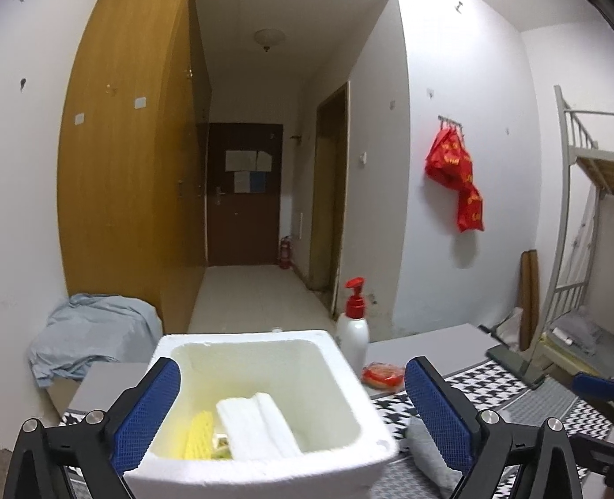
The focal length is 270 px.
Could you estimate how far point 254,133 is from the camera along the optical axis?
138.28 inches

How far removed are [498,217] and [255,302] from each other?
226.1 centimetres

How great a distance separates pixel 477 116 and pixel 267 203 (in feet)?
9.599

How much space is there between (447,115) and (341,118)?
1.110m

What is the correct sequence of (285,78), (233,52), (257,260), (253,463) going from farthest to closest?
(257,260) > (285,78) > (233,52) > (253,463)

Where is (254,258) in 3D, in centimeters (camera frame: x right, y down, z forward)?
(-74.8, 13.2, 387.3)

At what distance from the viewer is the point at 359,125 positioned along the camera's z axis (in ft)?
5.981

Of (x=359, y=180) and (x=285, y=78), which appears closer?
(x=359, y=180)

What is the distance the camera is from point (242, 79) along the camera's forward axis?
9.995ft

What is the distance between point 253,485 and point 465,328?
27.70 inches

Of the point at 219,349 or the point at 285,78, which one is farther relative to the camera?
the point at 285,78

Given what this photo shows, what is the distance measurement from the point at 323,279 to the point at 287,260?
93.6cm

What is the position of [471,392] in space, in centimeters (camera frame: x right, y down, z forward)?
(30.6, 24.8, 37.9)

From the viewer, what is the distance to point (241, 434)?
185 millimetres

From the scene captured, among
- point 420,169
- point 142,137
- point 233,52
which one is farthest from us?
point 233,52

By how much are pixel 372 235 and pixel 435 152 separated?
684 mm

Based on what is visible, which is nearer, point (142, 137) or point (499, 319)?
point (142, 137)

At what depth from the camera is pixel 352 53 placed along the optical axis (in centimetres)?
180.8

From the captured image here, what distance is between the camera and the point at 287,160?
3708 millimetres

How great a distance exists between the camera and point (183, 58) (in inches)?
52.56

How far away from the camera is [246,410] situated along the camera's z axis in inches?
8.61

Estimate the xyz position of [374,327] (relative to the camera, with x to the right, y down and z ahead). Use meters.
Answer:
(0.446, 0.499, 1.675)

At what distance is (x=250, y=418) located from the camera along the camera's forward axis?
0.209 m
